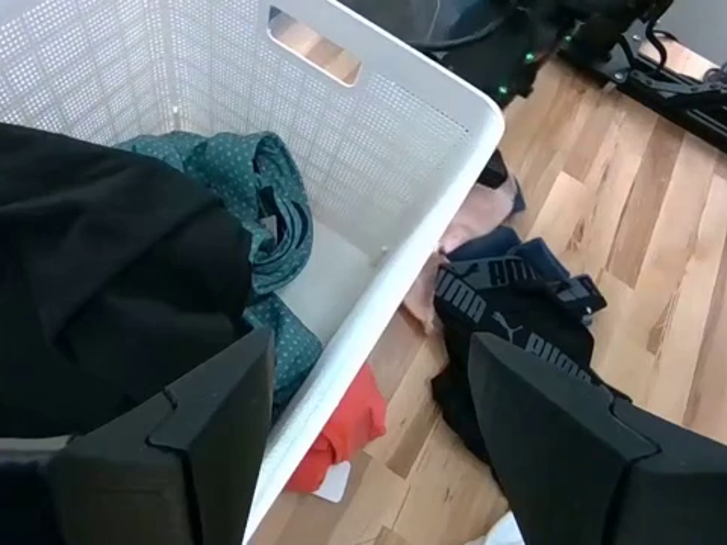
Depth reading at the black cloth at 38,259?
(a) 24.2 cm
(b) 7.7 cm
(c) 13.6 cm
a
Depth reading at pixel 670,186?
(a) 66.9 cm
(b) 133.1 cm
a
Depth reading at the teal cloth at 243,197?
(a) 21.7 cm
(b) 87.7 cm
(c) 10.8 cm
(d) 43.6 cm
d
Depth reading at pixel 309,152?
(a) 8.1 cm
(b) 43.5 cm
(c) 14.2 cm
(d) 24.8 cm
b
